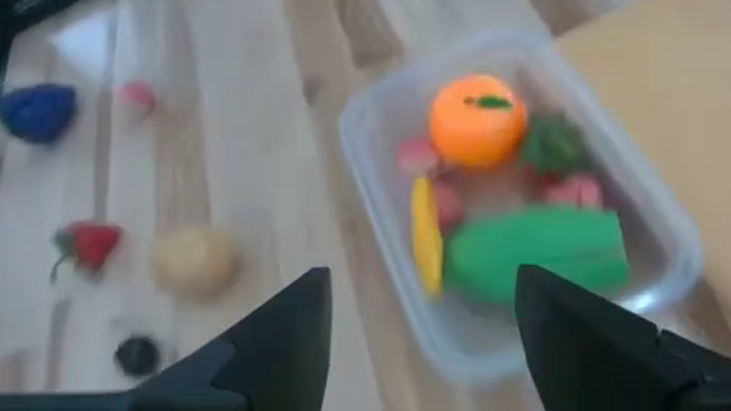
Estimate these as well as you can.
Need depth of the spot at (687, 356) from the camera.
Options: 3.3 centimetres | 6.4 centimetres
6.4 centimetres
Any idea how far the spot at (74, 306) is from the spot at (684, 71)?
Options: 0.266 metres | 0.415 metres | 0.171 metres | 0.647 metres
0.415 metres
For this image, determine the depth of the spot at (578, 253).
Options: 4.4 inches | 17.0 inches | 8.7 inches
8.7 inches
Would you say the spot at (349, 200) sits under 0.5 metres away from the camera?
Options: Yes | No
Yes
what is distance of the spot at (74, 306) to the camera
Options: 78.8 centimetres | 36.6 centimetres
36.6 centimetres
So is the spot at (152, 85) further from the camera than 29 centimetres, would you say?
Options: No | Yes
Yes
